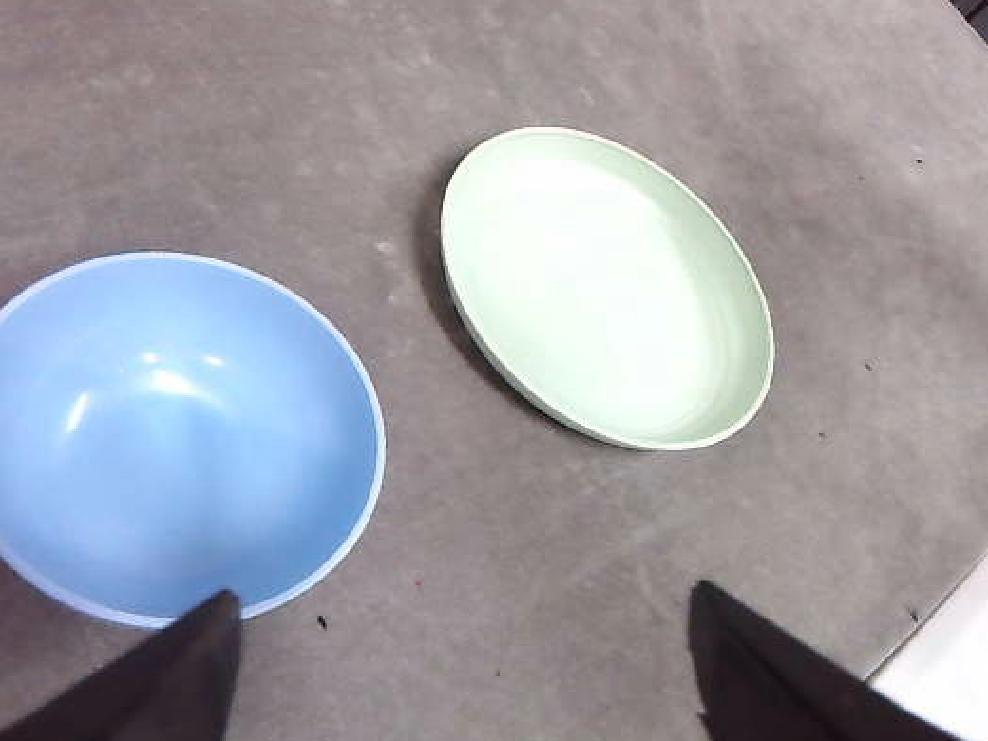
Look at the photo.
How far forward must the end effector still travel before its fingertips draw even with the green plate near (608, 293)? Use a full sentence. Looking down the gripper's axis, the fingertips are behind the green plate near (608, 293) by 0.363 metres.
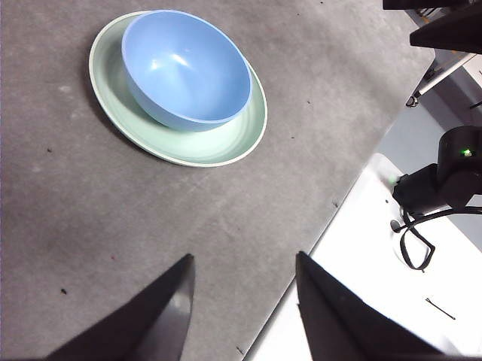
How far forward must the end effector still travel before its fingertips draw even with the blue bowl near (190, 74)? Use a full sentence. Looking down the gripper's axis, the fingertips are behind the blue bowl near (190, 74) by 0.318 metres.
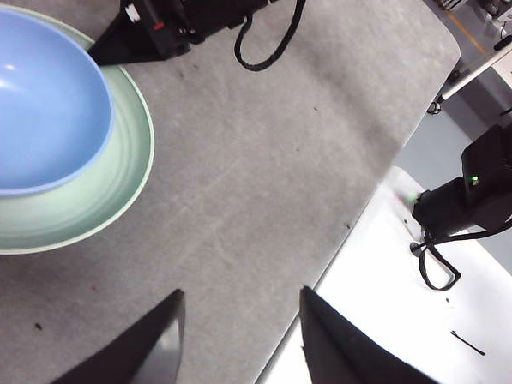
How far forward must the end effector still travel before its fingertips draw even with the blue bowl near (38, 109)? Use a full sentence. Looking down the gripper's axis, the fingertips are behind the blue bowl near (38, 109) by 0.203 metres.
